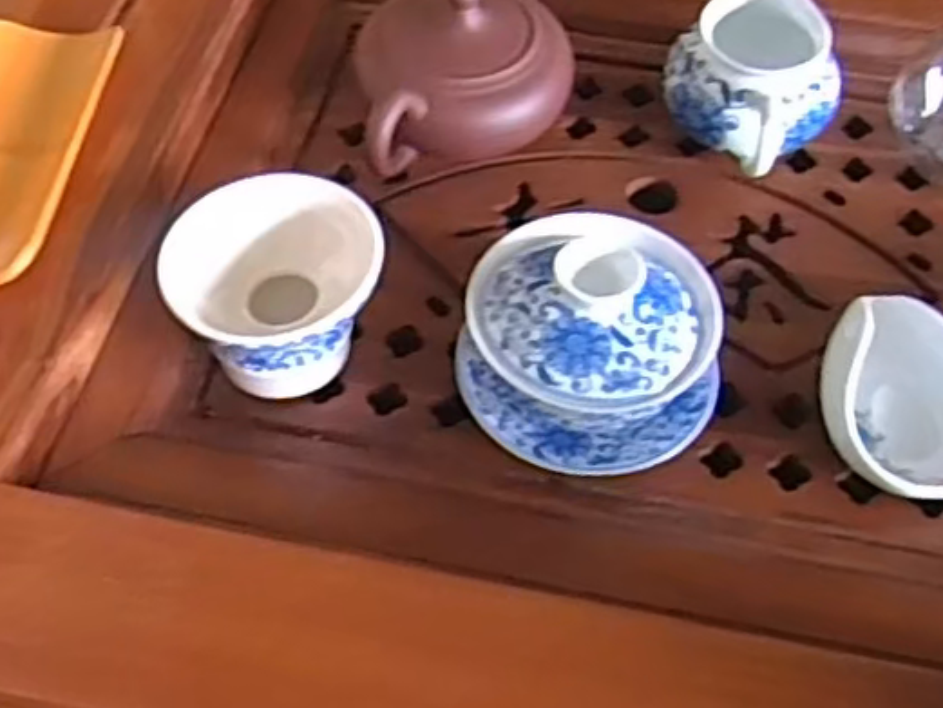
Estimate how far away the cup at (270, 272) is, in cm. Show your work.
Endpoints: (155, 263), (384, 263)
Physical size ≈ 9.3 cm
Apparent size = 384 - 155 = 229 px
Focal length ≈ 1110 px
Distance from the camera = focal length × physical size / apparent size = 1110 × 9.3 / 229 = 45.1 cm
